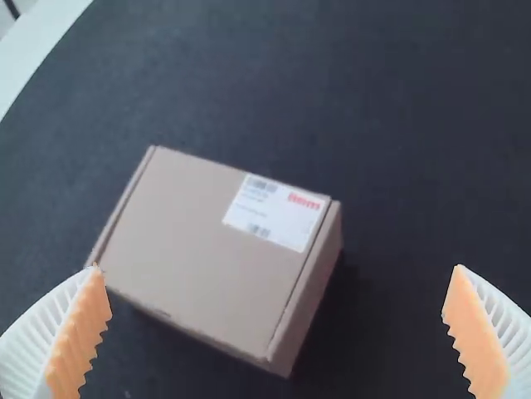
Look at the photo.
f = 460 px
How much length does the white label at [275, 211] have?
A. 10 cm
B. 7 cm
B. 7 cm
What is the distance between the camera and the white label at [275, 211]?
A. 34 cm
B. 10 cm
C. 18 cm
A. 34 cm
